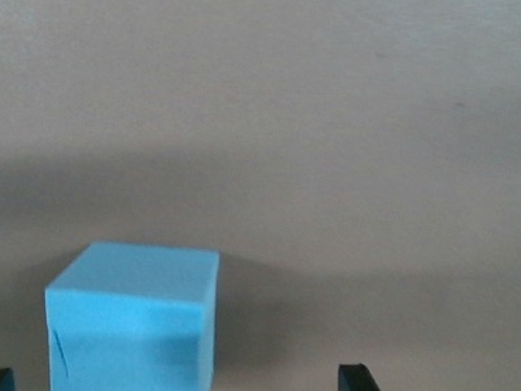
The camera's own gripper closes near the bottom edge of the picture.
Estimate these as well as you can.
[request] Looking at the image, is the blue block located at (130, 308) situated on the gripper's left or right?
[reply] left
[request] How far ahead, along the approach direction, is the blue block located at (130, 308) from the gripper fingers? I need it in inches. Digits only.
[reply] 1.0
